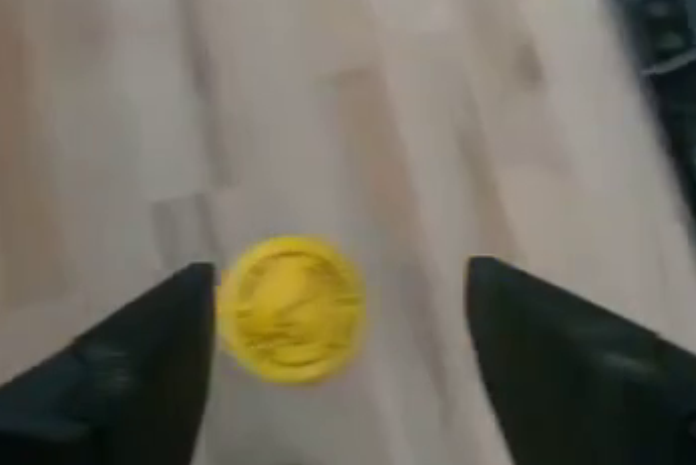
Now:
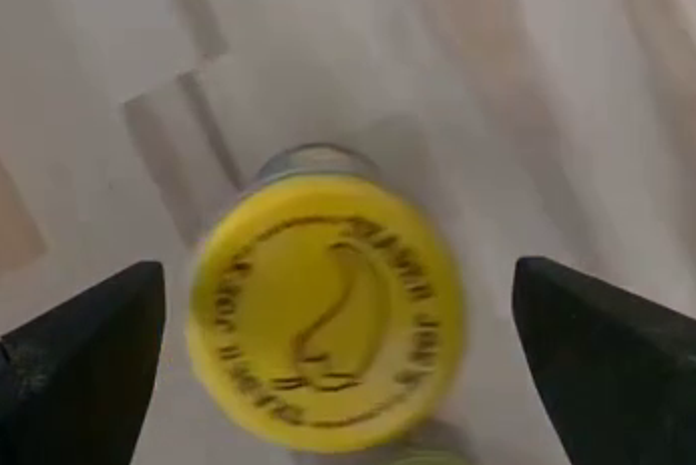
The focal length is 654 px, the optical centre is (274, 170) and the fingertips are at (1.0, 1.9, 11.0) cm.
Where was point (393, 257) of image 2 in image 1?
[335, 281]
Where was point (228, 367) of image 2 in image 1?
[239, 321]
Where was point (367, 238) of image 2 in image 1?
[324, 268]
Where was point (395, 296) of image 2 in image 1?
[332, 302]
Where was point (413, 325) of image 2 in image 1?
[342, 317]
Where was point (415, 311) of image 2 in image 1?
[343, 310]
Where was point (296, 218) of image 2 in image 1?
[291, 251]
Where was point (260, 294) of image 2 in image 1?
[266, 286]
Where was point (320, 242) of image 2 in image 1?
[301, 265]
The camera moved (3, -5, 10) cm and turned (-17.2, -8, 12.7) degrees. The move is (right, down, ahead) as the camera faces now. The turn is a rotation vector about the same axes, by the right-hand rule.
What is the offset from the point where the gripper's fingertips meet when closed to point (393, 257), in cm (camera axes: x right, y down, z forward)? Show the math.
Same point in image 1: (335, 281)
Lens distortion: small
With the camera's turn undone = (335, 281) rotated by (17.2, 8, -12.7) degrees = (430, 58)
Parallax in y = 58 − 257 = -199 px
Pixels from centre = 58 − 170 = -112 px
Depth = (focal length × move down − pixels from centre × move ahead) / parallax = (654 × (-5) − (-112) × 10) / (-199) = (-3270 − (-1120)) / (-199) = -2150 / (-199) = 10.8 cm
Right of the camera = (x − centre x) × depth / focal length = (393 − 274) × 10.8 / 654 = 2.0 cm
Down from the camera = (y − centre y) × depth / focal length = (257 − 170) × 10.8 / 654 = 1.4 cm
From the fingertips = (right, down, depth) − fingertips = (2.0, 1.4, 10.8) − (1.0, 1.9, 11.0) = (1.0, -0.5, -0.2) cm
Would closing now pinch that exact spot? yes
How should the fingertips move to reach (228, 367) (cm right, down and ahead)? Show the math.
Same point in image 1: (239, 321)
Lens distortion: small
With the camera's turn undone = (239, 321) rotated by (17.2, 8, -12.7) degrees = (342, 117)
Parallax in y = 117 − 367 = -250 px
Pixels from centre = 117 − 170 = -53 px
Depth = (focal length × move down − pixels from centre × move ahead) / parallax = (654 × (-5) − (-53) × 10) / (-250) = (-3270 − (-530)) / (-250) = -2740 / (-250) = 11.0 cm
Right of the camera = (x − centre x) × depth / focal length = (228 − 274) × 11.0 / 654 = -0.8 cm
Down from the camera = (y − centre y) × depth / focal length = (367 − 170) × 11.0 / 654 = 3.3 cm
From the fingertips = (right, down, depth) − fingertips = (-0.8, 3.3, 11.0) − (1.0, 1.9, 11.0) = (-1.8, 1.4, 0.0) cm
Would closing now pinch that exact spot? maybe
